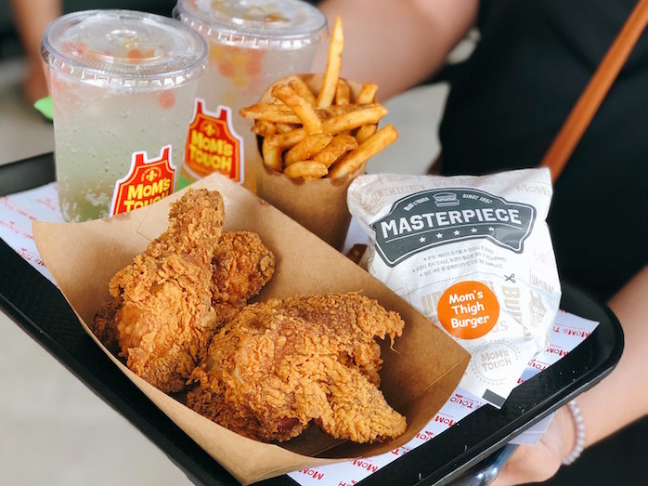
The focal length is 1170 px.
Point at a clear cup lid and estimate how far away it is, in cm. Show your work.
Pixel: (124, 49)
Opposite edges: (43, 42), (206, 57)
Size in pixels = sqrt((206 - 43)^2 + (57 - 42)^2) = 164 px
Physical size ≈ 9.8 cm
Distance = focal length * physical size / size in pixels = 1170 * 9.8 / 164 = 69.9 cm
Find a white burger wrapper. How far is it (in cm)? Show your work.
Pixel: (468, 261)
Opposite edges: (394, 174), (537, 352)
Size in pixels = sqrt((537 - 394)^2 + (352 - 174)^2) = 228 px
Physical size ≈ 12.9 cm
Distance = focal length * physical size / size in pixels = 1170 * 12.9 / 228 = 66.2 cm
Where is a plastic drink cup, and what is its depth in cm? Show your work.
Pixel: (119, 107)
Opposite edges: (106, 215), (132, 12)
Size in pixels = sqrt((132 - 106)^2 + (215 - 12)^2) = 205 px
Physical size ≈ 12.3 cm
Distance = focal length * physical size / size in pixels = 1170 * 12.3 / 205 = 70.2 cm
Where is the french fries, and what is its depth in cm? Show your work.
Pixel: (320, 123)
Opposite edges: (263, 137), (382, 106)
Size in pixels = sqrt((382 - 263)^2 + (137 - 106)^2) = 123 px
Physical size ≈ 7.3 cm
Distance = focal length * physical size / size in pixels = 1170 * 7.3 / 123 = 69.4 cm
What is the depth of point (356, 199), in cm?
68.9
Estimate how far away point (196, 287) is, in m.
0.64
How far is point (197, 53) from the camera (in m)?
0.71
